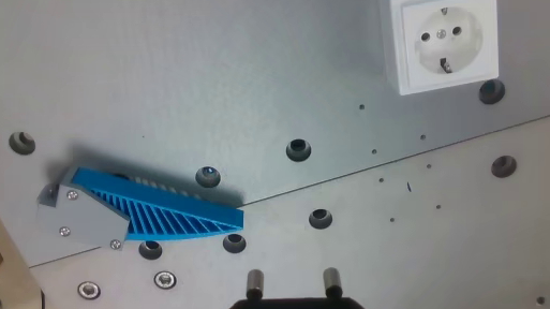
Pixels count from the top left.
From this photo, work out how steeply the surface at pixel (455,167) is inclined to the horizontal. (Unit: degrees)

0 degrees

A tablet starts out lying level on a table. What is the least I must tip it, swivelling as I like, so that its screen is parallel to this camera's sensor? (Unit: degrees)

25 degrees

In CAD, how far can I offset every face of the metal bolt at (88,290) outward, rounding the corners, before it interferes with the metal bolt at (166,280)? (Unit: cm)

4.6 centimetres

